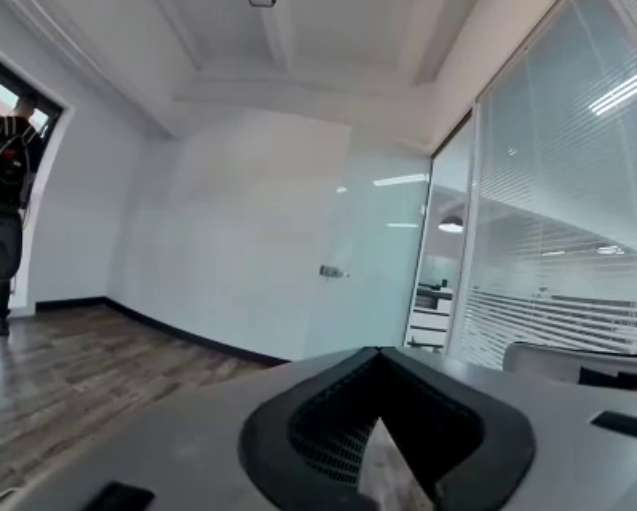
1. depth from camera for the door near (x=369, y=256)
It's 2.06 metres away.
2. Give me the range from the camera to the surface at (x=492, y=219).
Close to 0.98 metres.
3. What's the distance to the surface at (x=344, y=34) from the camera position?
It's about 1.97 metres away.
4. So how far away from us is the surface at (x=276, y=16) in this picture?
The camera is 1.69 metres from the surface at (x=276, y=16).
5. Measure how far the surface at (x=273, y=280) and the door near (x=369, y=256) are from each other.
It comes to 0.92 metres.
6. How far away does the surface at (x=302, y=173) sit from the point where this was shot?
Its depth is about 2.30 metres.
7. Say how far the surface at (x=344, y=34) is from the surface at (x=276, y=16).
It comes to 0.74 metres.
